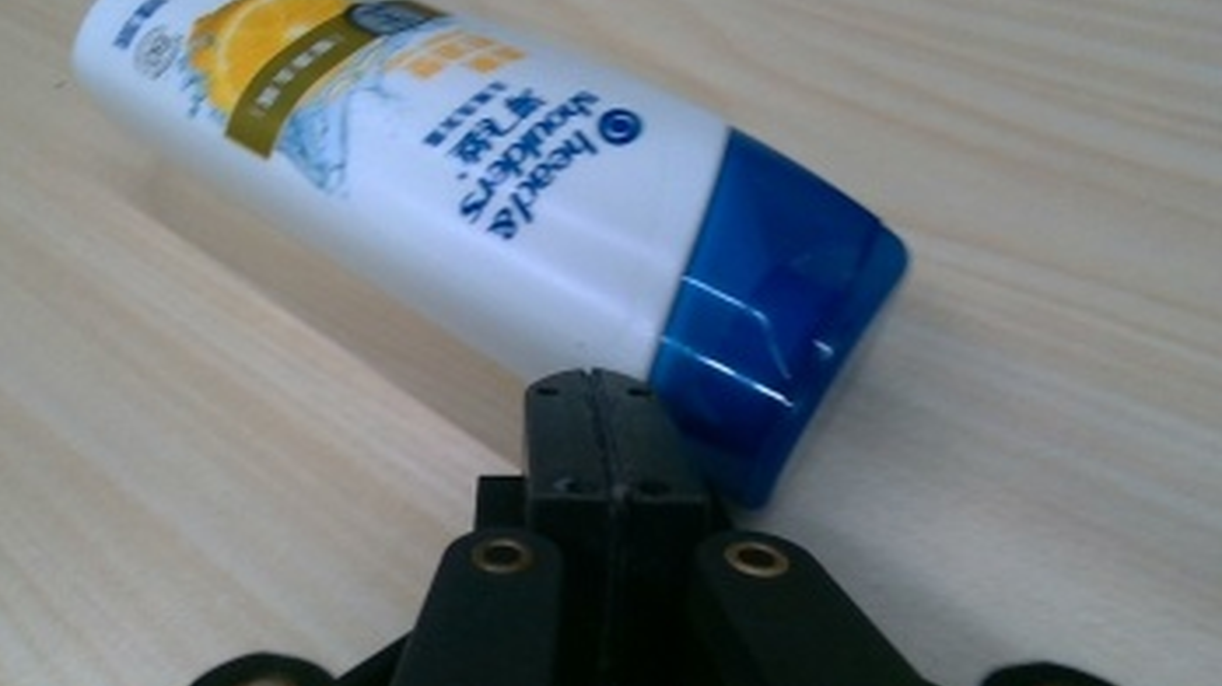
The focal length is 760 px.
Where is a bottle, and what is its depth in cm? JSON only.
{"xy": [607, 239], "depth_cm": 11.3}
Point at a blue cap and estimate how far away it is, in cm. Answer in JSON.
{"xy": [796, 264], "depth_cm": 10.6}
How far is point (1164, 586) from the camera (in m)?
0.106
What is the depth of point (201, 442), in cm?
14.6
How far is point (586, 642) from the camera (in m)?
0.077
